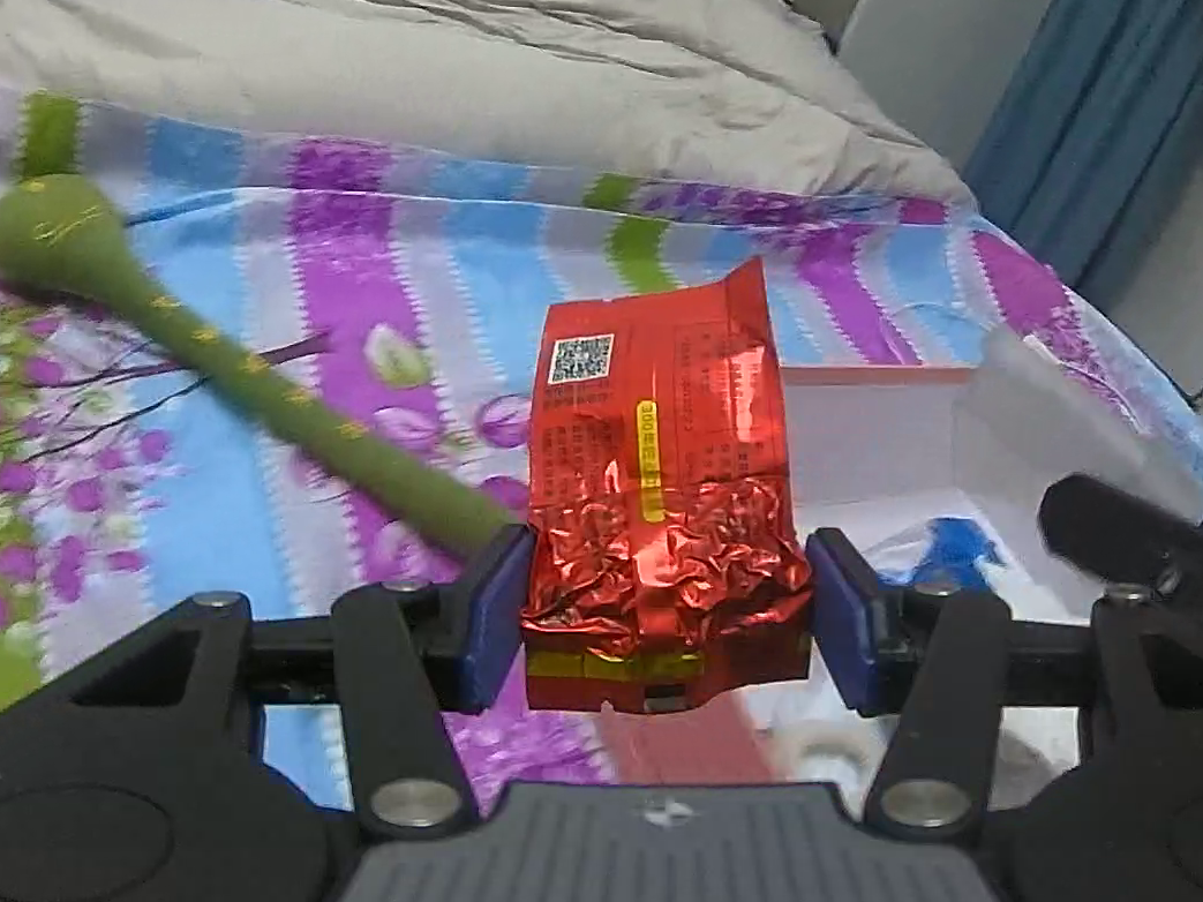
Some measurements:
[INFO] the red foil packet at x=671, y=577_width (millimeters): 47
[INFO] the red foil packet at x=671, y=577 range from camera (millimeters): 142
